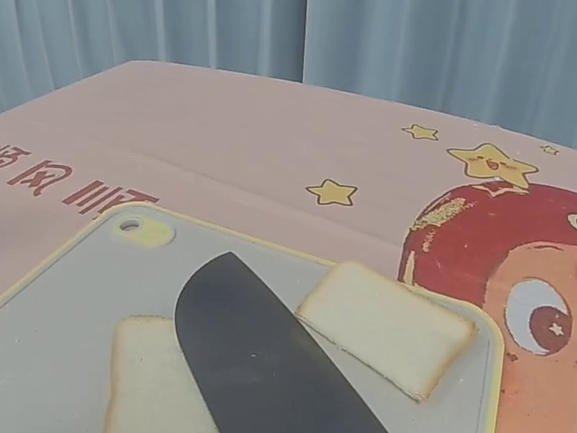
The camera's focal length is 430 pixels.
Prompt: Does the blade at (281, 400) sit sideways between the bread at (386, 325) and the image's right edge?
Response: No

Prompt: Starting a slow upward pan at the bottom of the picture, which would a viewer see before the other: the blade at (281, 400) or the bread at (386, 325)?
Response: The blade

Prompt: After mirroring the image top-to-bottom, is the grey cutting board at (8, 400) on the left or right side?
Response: Left

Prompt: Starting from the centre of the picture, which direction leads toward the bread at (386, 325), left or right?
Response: Right

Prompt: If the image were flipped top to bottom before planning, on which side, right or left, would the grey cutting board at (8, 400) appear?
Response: Left

